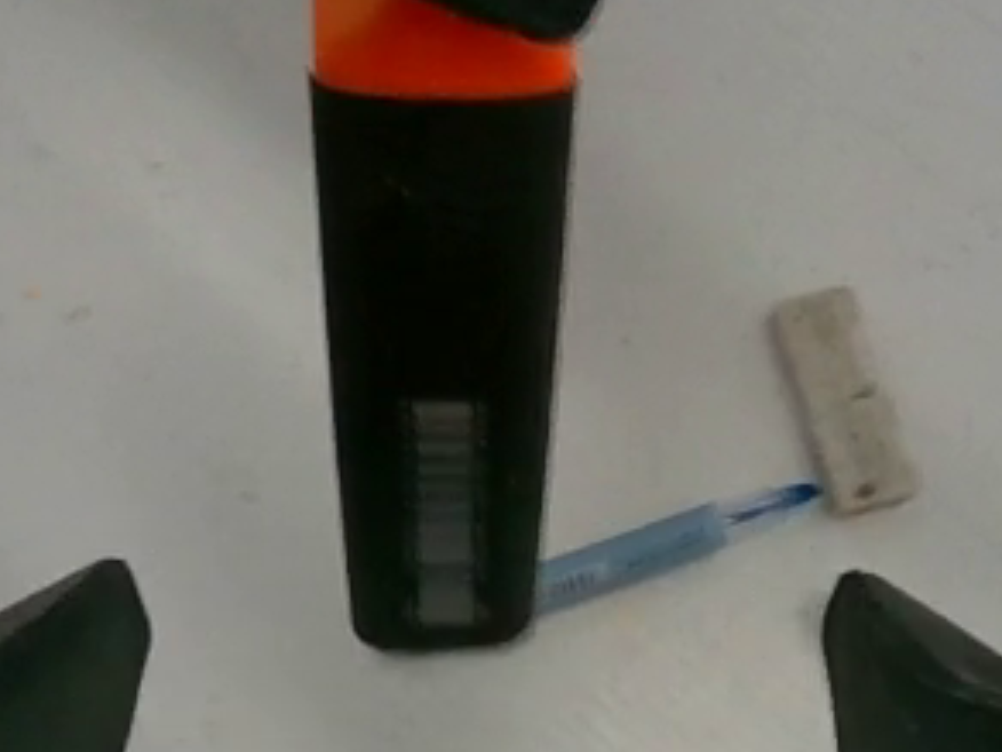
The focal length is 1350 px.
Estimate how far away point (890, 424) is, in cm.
31.9
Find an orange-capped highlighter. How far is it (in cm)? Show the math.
Pixel: (440, 108)
Opposite edges: (327, 305), (557, 305)
Span in the image = 557 - 327 = 230 px
Physical span: about 2.4 cm
Depth = focal length * physical span / span in the image = 1350 * 2.4 / 230 = 14.1 cm
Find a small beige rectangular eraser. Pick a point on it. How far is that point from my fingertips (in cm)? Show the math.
Where the fingertips would meet: at (479, 607), depth: about 14.9 cm
Small beige rectangular eraser: at (852, 420), depth: about 31.9 cm
Ahead = object depth - fingertip depth = 31.9 - 14.9 = 17.0 cm
Right of the fingertips: about 8.1 cm
Down from the fingertips: about -2.5 cm
Straight-line distance = sqrt(ahead^2 + right^2 + down^2) = sqrt(17.0^2 + 8.1^2 + (-2.5)^2) = 19.0 cm
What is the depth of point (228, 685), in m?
0.310
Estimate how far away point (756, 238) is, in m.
0.345
